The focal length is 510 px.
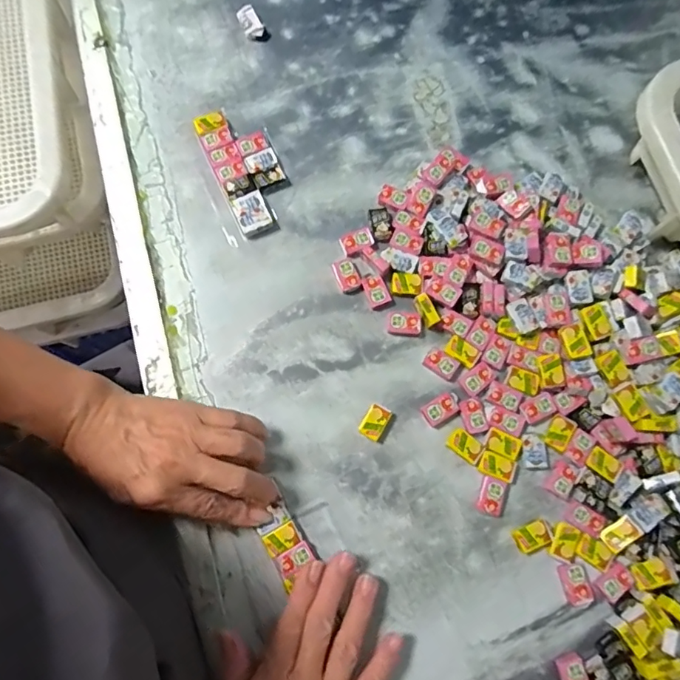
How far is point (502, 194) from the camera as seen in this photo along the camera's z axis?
0.43 metres

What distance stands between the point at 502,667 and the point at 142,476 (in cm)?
28.1

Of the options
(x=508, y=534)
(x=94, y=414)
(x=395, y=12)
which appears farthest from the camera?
(x=395, y=12)

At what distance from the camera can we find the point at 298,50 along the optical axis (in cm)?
47.8

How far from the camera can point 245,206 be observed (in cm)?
42.8

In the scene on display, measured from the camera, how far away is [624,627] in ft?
1.15

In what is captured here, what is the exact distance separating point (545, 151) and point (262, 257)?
27.1cm

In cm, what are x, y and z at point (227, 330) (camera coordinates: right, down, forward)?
(-9.2, -0.8, 41.2)

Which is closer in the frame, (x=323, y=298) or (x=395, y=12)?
(x=323, y=298)

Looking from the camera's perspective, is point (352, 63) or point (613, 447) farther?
point (352, 63)

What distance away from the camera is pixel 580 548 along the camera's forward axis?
37.1 centimetres

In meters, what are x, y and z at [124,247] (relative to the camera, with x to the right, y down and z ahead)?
(-0.182, -0.078, 0.428)

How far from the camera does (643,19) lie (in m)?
0.49

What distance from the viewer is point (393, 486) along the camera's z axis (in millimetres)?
384

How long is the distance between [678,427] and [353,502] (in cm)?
24.5

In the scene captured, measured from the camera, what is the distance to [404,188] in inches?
17.26

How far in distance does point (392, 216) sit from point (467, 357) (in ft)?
0.44

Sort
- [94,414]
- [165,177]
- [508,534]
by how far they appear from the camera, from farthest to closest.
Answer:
1. [165,177]
2. [508,534]
3. [94,414]

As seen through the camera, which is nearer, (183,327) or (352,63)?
(183,327)

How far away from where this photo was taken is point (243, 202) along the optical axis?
1.407 ft

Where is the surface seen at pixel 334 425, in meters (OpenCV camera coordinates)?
(-0.004, 0.066, 0.394)

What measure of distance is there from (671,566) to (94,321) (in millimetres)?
588

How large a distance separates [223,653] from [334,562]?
0.09 m
